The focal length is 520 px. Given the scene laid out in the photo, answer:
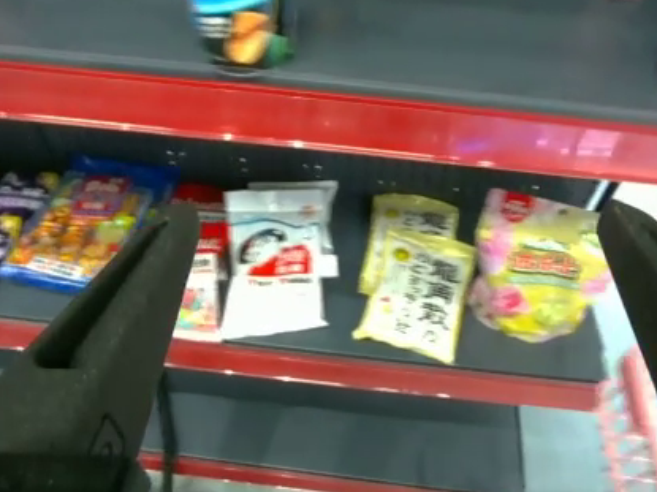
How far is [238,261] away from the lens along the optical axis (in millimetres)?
741

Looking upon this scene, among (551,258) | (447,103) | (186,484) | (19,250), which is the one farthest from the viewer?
(186,484)

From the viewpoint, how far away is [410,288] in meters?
0.727

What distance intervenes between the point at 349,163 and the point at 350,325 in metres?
0.264

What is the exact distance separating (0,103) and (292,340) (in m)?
0.434

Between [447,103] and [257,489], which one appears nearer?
[447,103]

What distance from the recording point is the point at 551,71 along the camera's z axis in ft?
1.248

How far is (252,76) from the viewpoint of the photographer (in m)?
0.367

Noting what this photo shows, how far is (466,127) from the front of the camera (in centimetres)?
36.0

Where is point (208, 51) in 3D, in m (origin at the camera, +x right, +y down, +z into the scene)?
(-0.082, -0.134, 0.364)

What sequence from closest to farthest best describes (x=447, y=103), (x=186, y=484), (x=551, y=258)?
(x=447, y=103) → (x=551, y=258) → (x=186, y=484)

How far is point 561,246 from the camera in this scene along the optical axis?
23.91 inches

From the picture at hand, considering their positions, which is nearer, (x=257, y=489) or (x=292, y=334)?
(x=292, y=334)

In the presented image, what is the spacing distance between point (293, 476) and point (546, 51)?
867mm

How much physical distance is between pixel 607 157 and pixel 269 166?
0.575 metres

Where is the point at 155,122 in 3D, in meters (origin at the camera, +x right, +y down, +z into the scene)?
(-0.124, -0.089, 0.386)

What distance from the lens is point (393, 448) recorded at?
3.284ft

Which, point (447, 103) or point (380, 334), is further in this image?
point (380, 334)

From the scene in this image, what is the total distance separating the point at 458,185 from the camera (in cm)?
82.7

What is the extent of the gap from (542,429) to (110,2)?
42.86 inches

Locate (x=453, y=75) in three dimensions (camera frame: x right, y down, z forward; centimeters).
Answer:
(9.1, -12.4, 37.3)

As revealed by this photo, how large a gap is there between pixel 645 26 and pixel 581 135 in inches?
6.47

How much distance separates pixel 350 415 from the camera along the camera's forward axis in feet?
3.412
